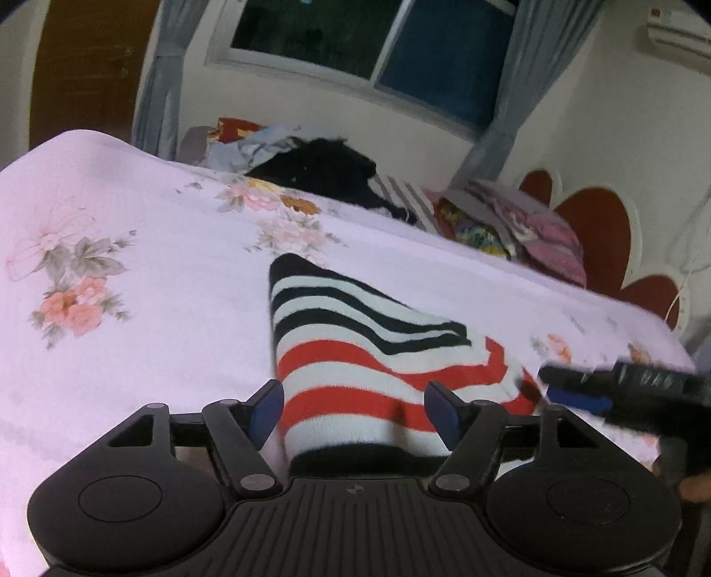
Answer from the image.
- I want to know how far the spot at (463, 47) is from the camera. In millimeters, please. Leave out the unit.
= 1388
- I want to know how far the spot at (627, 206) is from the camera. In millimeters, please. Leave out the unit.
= 1157
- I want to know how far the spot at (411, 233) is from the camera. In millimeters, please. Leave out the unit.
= 507
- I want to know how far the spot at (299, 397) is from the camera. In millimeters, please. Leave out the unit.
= 169
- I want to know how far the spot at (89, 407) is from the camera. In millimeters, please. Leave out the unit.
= 145
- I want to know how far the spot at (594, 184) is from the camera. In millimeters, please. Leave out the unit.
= 1359
